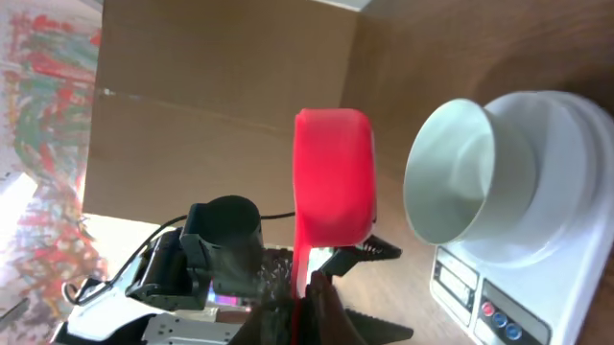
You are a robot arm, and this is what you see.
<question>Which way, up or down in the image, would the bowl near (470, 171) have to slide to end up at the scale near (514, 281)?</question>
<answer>Down</answer>
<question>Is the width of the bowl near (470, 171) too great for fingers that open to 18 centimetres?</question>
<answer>Nope</answer>
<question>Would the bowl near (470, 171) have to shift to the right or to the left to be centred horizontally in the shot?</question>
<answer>Left</answer>
